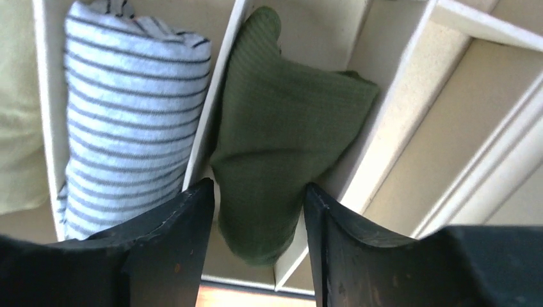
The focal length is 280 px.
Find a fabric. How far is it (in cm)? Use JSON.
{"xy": [136, 61], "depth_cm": 8.7}
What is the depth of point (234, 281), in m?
0.159
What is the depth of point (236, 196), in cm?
12.0
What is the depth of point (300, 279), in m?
0.170
